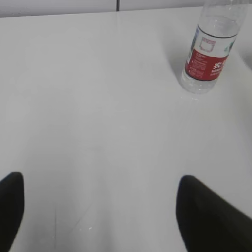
Determine if the bottle located at (209, 55) is positioned left of the end effector.
No
How far should I advance the hand so its fingertips are level with the bottle located at (209, 55)?
30.1 cm
